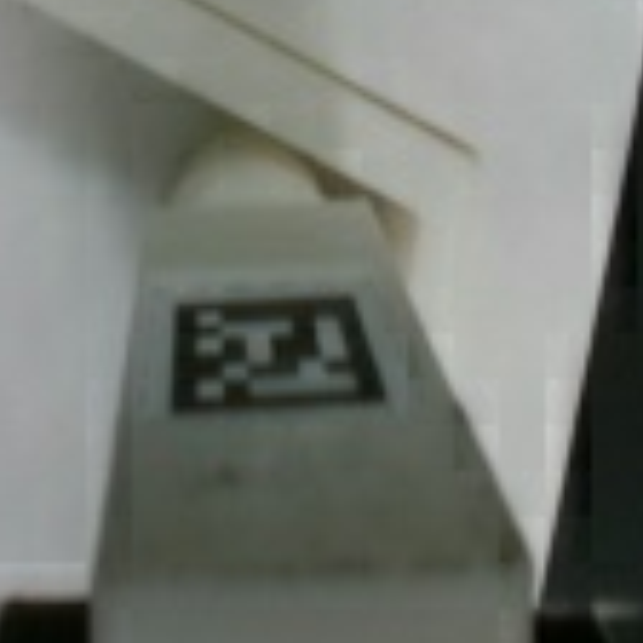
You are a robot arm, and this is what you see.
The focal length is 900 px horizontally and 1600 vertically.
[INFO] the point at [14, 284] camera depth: 15.3 centimeters.
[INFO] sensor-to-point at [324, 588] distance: 6.3 centimeters.
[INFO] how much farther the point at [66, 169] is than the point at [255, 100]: 2.4 centimeters.
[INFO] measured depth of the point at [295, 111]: 12.9 centimeters.
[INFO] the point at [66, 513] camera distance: 15.9 centimeters.
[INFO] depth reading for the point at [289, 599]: 6.2 centimeters.
